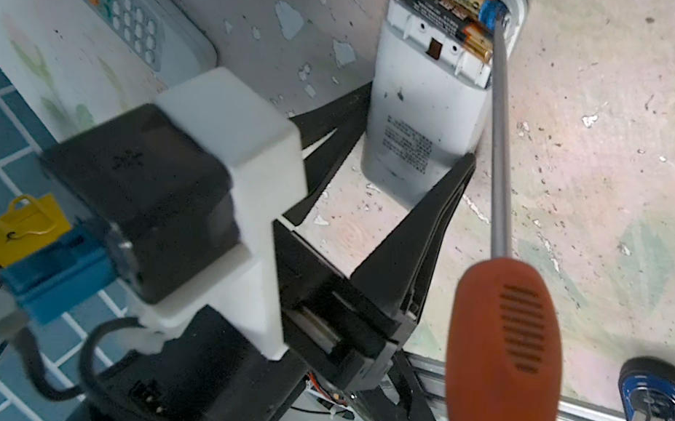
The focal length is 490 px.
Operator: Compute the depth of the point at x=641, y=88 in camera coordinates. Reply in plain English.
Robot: Approximately 152 mm.
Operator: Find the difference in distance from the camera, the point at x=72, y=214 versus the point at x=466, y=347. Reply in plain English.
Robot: The gap is 52 mm.
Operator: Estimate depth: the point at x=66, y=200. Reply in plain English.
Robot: Roughly 131 mm.
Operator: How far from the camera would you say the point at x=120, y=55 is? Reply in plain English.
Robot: I'd say 429 mm.
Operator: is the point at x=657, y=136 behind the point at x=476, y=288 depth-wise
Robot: yes
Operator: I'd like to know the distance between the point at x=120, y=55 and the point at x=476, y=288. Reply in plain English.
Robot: Close to 403 mm.
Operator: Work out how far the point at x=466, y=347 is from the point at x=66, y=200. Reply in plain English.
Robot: Estimated: 94 mm.
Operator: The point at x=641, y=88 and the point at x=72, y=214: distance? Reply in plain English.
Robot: They're about 169 mm apart.
